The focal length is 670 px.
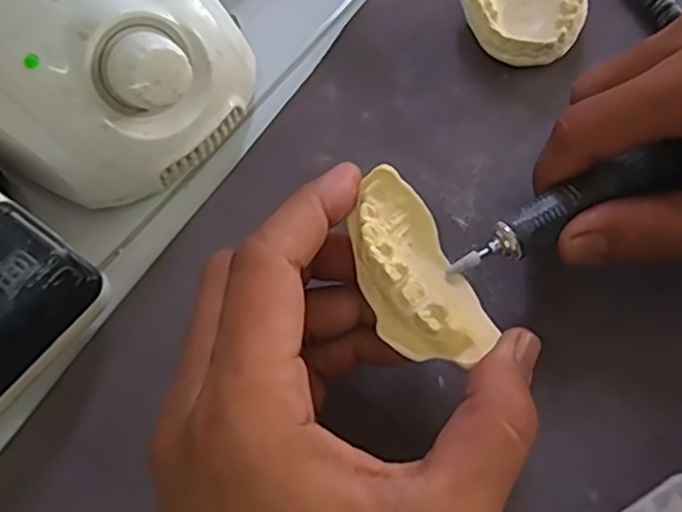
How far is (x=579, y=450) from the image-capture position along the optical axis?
242 mm

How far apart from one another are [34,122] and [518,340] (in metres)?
0.194

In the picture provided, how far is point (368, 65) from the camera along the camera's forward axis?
12.57 inches

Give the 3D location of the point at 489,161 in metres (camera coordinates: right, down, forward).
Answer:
(0.067, -0.043, 0.291)

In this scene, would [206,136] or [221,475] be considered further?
[206,136]

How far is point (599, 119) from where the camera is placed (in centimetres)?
21.8

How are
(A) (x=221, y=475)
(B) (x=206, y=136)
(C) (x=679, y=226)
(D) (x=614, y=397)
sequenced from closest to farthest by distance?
(A) (x=221, y=475), (C) (x=679, y=226), (D) (x=614, y=397), (B) (x=206, y=136)

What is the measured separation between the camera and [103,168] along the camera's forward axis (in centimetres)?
27.6

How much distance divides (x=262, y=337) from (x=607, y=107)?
5.36 inches

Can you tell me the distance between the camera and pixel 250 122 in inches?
12.50

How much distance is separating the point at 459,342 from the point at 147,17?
17.0 centimetres

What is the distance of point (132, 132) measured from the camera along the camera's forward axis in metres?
0.271

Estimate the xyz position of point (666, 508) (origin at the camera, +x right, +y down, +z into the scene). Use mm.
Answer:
(113, 87, 227)

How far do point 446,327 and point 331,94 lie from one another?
0.145 metres

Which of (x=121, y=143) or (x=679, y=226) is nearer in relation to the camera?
(x=679, y=226)

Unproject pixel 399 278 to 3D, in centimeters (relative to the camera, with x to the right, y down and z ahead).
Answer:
(2.0, 0.7, 21.6)

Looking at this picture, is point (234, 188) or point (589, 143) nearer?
point (589, 143)

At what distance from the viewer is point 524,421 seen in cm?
19.3

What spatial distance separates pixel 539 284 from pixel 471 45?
12.5cm

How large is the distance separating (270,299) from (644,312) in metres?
0.154

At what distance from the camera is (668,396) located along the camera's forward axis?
24.4cm

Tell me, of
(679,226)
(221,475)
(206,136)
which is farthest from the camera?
(206,136)

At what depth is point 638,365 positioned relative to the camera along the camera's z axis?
0.250 meters
